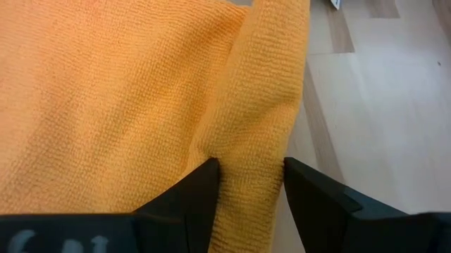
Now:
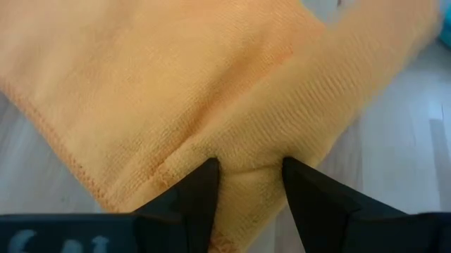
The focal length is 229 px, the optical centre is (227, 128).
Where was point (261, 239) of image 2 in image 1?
hidden
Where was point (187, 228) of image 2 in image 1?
on the gripper
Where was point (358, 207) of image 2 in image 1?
on the gripper
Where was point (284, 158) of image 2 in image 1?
on the gripper
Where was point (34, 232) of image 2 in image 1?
on the gripper
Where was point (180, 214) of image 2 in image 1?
on the gripper
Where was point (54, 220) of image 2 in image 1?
on the gripper
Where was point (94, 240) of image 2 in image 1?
on the gripper
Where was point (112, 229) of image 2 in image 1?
on the gripper
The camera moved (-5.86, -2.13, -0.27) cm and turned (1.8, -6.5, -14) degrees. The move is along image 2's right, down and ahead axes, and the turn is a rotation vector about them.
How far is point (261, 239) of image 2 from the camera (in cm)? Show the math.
Same point in image 1: hidden, so can't triangulate
Depth by eye ≈ 10.6 cm
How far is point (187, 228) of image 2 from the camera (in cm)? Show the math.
Same point in image 1: it moves with the camera, so can't triangulate
Depth by eye ≈ 5.8 cm
